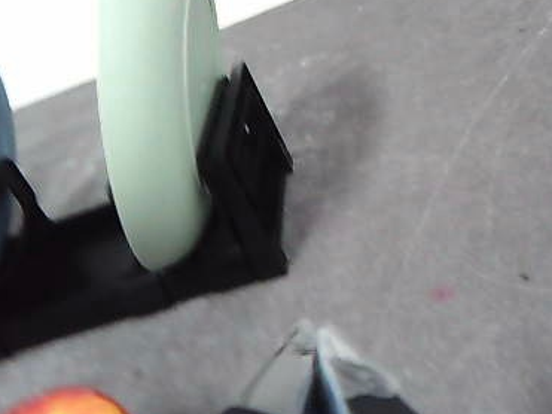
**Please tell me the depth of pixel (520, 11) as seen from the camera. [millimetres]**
499 millimetres from the camera.

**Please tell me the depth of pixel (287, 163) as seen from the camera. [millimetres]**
446 millimetres from the camera.

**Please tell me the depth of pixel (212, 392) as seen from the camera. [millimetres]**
316 millimetres from the camera.

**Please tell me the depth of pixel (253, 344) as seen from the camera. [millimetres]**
330 millimetres from the camera.

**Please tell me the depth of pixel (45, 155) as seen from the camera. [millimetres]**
672 millimetres from the camera.

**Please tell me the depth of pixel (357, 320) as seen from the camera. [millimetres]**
312 millimetres from the camera.

